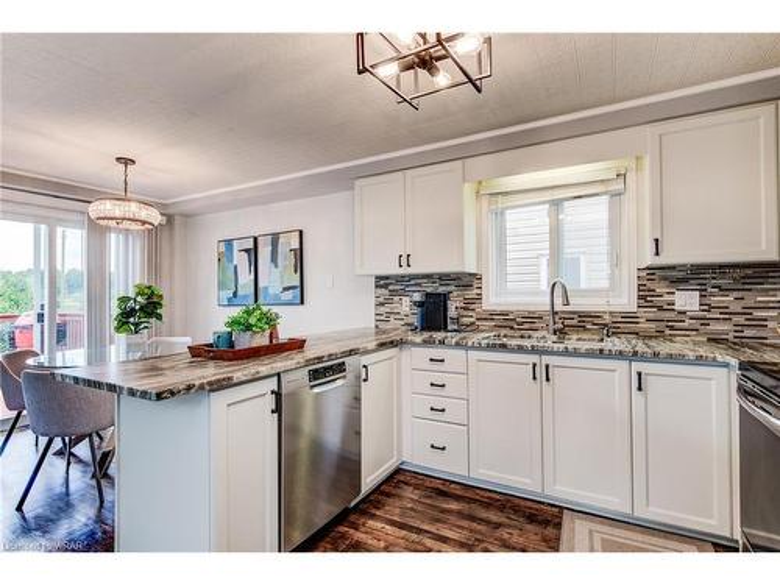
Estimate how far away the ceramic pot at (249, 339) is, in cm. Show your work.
Edges: (233, 340), (270, 338)
Real size ≈ 17.0 cm
Size in the image = √((270 − 233)² + (340 − 338)²) = 37 px
Focal length ≈ 400 px
Depth = focal length × real size ÷ size in the image = 400 × 17.0 ÷ 37 = 183.8 cm
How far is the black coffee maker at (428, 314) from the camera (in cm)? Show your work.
Edges: (430, 292), (430, 331)
Real size ≈ 29.9 cm
Size in the image = 331 − 292 = 39 px
Depth = focal length × real size ÷ size in the image = 400 × 29.9 ÷ 39 = 306.7 cm
